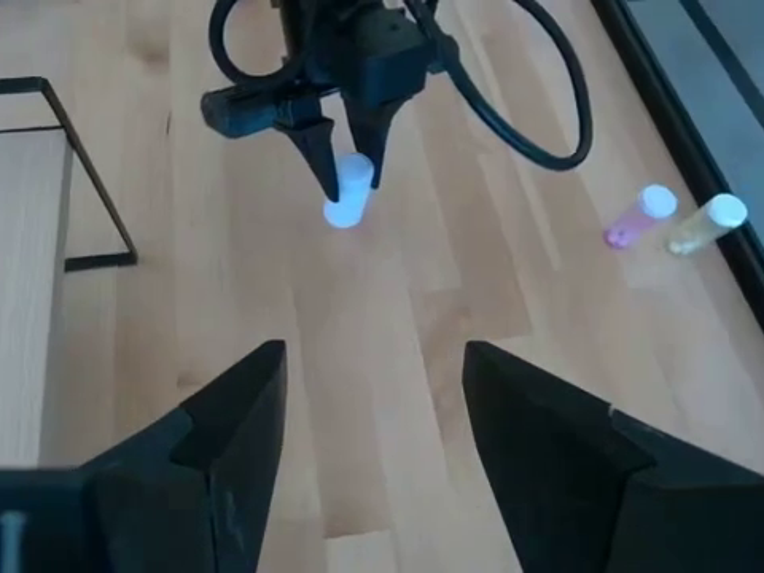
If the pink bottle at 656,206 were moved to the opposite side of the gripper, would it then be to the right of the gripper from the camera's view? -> no
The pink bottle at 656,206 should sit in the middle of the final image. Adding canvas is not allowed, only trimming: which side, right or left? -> left
